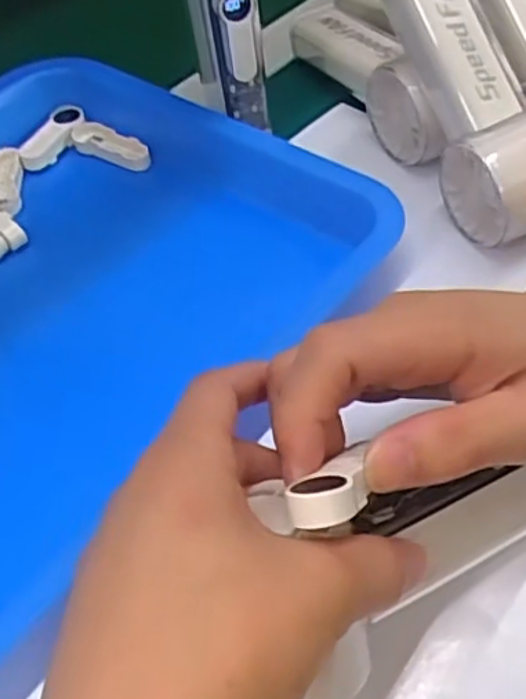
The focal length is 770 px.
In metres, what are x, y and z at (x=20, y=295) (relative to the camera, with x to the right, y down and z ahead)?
(-0.120, -0.027, 0.411)

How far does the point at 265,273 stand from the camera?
1.340 feet

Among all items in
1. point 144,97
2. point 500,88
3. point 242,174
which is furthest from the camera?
point 144,97

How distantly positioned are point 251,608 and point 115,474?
0.213 meters

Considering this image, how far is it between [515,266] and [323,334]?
0.673 ft

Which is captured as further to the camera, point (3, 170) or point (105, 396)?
point (3, 170)

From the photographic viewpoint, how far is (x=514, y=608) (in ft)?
0.871

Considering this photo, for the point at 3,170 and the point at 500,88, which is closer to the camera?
the point at 500,88

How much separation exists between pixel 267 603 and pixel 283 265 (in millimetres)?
249

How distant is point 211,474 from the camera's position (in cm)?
20.3

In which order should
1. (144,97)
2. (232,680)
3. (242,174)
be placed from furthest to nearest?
(144,97), (242,174), (232,680)

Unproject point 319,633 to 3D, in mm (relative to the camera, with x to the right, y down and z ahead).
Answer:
(14, 67, 180)

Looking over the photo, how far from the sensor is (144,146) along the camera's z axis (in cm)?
45.2

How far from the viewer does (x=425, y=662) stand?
259 millimetres

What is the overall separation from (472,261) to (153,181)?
186 mm

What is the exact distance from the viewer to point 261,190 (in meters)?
0.411

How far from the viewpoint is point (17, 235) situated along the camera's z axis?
41.2 cm

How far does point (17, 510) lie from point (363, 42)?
1.057 ft

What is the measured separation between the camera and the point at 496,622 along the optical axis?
264 mm

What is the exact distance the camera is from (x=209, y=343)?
0.409m

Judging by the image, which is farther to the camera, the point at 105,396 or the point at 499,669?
the point at 105,396

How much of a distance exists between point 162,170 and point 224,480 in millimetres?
284

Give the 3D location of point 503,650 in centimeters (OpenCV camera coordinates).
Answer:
(8.4, 10.5, 25.8)
